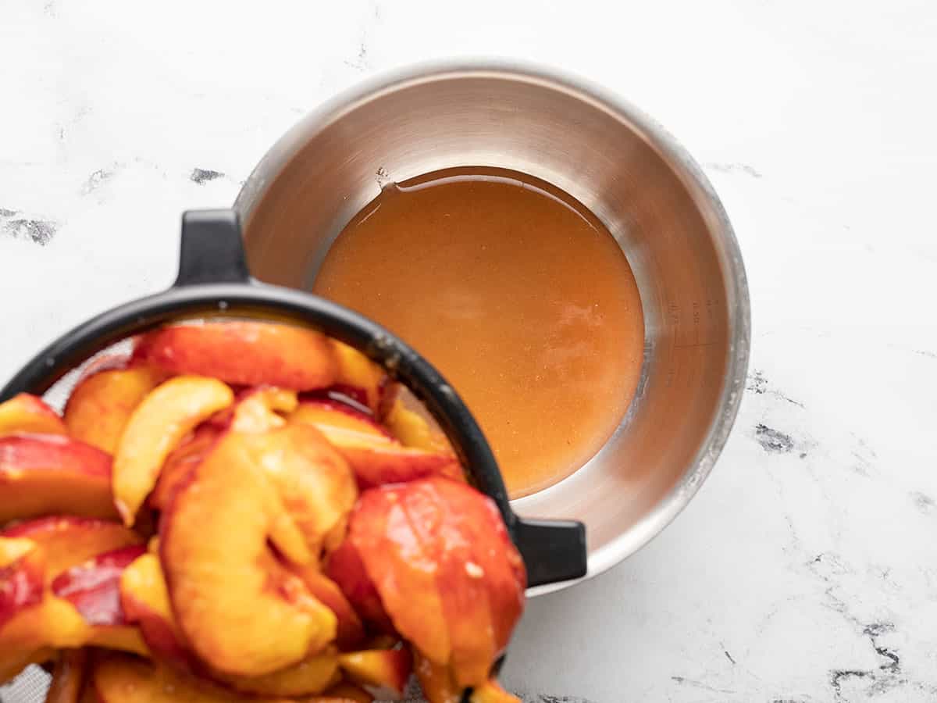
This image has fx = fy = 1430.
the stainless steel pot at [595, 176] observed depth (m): 0.608
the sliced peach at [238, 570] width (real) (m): 0.042
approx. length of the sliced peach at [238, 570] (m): 0.067
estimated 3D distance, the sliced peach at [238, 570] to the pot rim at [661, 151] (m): 0.243
